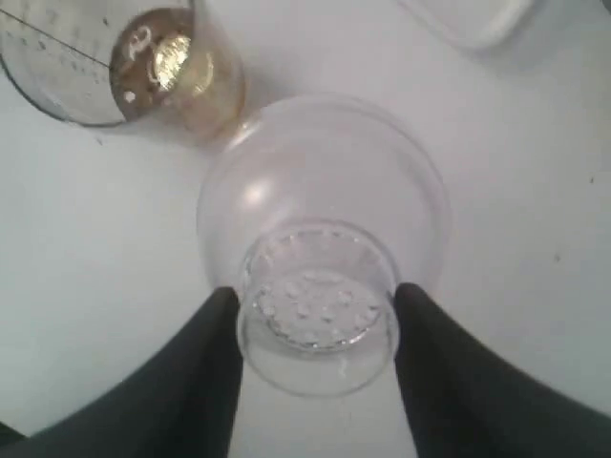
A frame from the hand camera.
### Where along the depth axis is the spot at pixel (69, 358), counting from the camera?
Roughly 354 mm.

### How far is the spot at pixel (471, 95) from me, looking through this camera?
Roughly 331 mm.

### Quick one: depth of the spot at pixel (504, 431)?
Roughly 61 mm.

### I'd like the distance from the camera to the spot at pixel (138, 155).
Roughly 346 mm.

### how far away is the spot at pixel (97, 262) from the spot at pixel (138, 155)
Roughly 86 mm.

